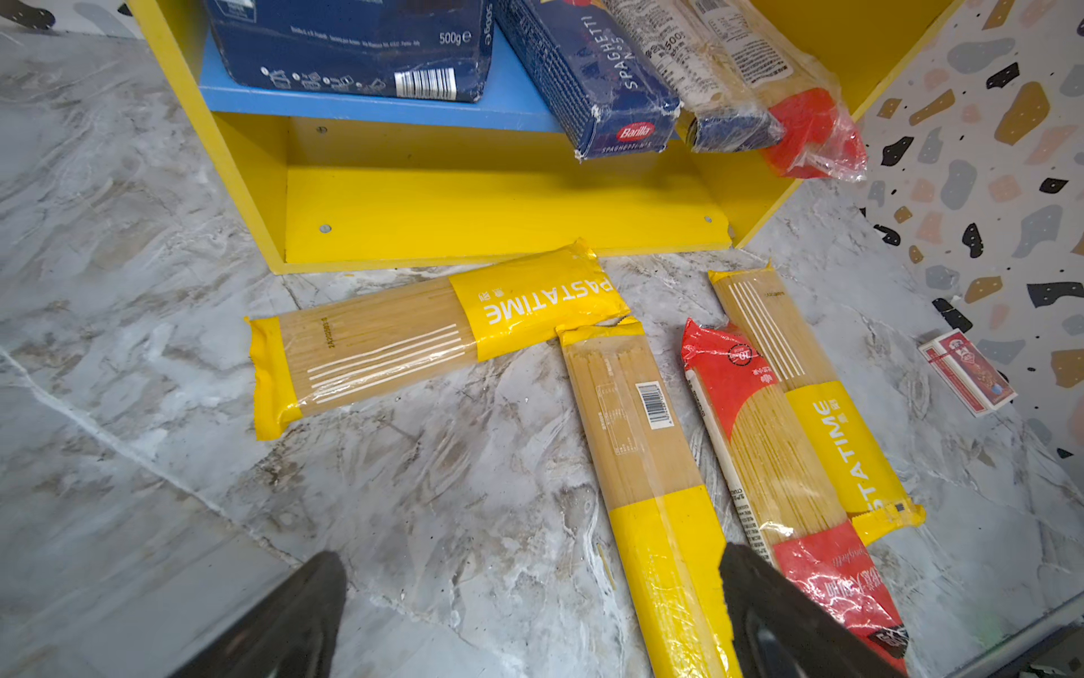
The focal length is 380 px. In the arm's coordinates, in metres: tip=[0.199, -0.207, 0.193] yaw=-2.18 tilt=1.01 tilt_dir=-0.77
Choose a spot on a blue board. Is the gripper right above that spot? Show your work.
Blue board: pixel (364, 106)
Spot straight below the gripper: (463, 588)
Gap right in the picture ≈ -0.090 m
Gap up in the picture ≈ 0.234 m
Picture right, in the arm's axes = (cos(yaw), sin(yaw)) = (cos(-2.18), sin(-2.18)) = (-0.572, -0.820)
Picture up, in the arm's axes = (-sin(yaw), cos(yaw)) = (0.820, -0.572)
Move = gap right × picture right + gap up × picture up = -0.090 × (-0.572, -0.820) + 0.234 × (0.820, -0.572) = (0.243, -0.060) m
Goal = tip + move = (0.199, -0.207) + (0.243, -0.060) = (0.442, -0.267) m
Length of the move = √(0.243² + (-0.060)²) = 0.250 m
Lined up (within 0.02 m)? 0.250 ≥ 0.02, so no
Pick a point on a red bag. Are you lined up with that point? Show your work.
Red bag: pixel (812, 131)
Spot straight below the gripper: (463, 588)
Gap right in the picture ≈ 0.217 m
Gap up in the picture ≈ 0.269 m
Picture right, in the arm's axes = (cos(yaw), sin(yaw)) = (cos(-2.18), sin(-2.18)) = (-0.572, -0.820)
Picture up, in the arm's axes = (-sin(yaw), cos(yaw)) = (0.820, -0.572)
Move = gap right × picture right + gap up × picture up = 0.217 × (-0.572, -0.820) + 0.269 × (0.820, -0.572) = (0.096, -0.332) m
Goal = tip + move = (0.199, -0.207) + (0.096, -0.332) = (0.295, -0.539) m
Length of the move = √(0.096² + (-0.332)²) = 0.346 m
Lined up (within 0.02 m)? 0.346 ≥ 0.02, so no
